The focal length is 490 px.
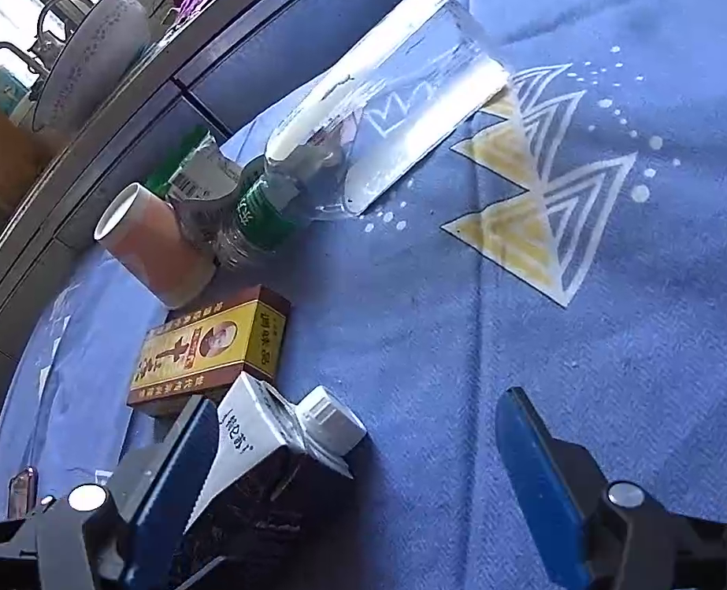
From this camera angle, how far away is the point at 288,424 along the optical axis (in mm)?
172

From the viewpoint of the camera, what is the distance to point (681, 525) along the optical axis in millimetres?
68

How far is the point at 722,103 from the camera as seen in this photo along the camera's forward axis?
14.5 centimetres

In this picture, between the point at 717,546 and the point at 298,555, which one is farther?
the point at 298,555

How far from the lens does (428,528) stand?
0.16 meters

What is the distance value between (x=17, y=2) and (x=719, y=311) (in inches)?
66.77

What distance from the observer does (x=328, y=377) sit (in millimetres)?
228

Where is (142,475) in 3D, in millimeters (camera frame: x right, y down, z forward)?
(-44, 36, 84)

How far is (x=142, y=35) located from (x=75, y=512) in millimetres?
959

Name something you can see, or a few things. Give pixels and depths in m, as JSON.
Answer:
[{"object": "phone", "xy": [24, 491], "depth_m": 0.396}, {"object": "carton", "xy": [264, 451], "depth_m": 0.155}]

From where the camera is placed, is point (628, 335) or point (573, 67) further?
point (573, 67)

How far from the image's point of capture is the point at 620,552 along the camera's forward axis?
64mm

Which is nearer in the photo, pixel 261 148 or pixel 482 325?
pixel 482 325

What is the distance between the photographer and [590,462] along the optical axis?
0.09 metres

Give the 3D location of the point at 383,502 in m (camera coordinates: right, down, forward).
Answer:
(0.008, 0.080, 0.175)

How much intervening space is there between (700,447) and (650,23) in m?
0.21

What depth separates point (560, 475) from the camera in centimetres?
8.3

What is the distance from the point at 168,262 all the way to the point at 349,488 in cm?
22.7
